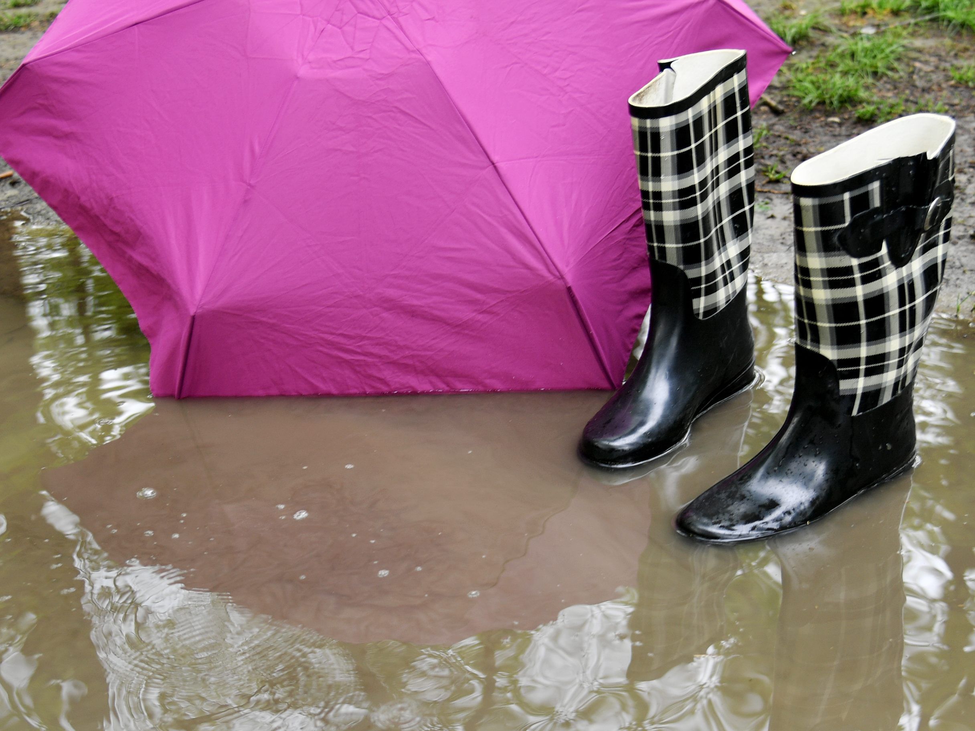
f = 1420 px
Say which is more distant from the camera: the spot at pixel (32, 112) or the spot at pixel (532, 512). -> the spot at pixel (32, 112)
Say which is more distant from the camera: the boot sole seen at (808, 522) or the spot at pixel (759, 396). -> the spot at pixel (759, 396)
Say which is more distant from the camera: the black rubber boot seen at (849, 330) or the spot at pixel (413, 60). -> the spot at pixel (413, 60)
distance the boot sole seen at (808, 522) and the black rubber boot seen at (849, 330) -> approx. 0.16 m
